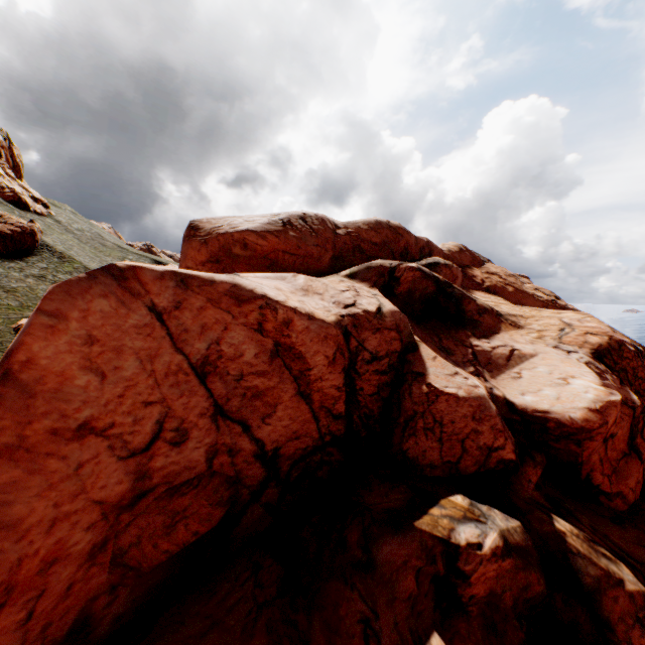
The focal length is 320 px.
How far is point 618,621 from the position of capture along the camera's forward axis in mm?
10820

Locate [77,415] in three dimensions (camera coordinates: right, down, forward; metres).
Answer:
(-7.39, 2.81, 9.71)

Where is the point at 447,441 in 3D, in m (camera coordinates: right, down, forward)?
(5.57, 5.30, 14.30)

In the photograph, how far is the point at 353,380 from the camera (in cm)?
1596

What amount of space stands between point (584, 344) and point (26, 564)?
26.9m

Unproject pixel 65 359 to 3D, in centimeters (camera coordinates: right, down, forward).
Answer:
(-765, 109, 958)

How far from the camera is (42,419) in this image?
9078 millimetres

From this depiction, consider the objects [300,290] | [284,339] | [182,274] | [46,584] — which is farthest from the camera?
[300,290]

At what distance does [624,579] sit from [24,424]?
20176 mm

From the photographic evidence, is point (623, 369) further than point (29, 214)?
No

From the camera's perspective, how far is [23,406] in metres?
8.87

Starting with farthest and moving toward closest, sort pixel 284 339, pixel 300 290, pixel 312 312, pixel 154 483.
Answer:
1. pixel 300 290
2. pixel 312 312
3. pixel 284 339
4. pixel 154 483

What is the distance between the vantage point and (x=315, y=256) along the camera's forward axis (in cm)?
2541

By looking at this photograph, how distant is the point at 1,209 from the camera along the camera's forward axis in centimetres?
4881

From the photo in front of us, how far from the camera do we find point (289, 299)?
50.4 ft

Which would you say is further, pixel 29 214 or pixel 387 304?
pixel 29 214

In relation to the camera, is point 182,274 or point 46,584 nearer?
point 46,584

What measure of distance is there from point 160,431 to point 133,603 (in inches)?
202

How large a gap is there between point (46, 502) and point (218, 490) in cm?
518

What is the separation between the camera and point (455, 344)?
19.3 meters

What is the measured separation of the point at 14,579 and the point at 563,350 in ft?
83.6

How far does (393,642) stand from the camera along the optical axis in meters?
9.30

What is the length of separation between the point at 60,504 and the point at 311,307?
37.4 ft
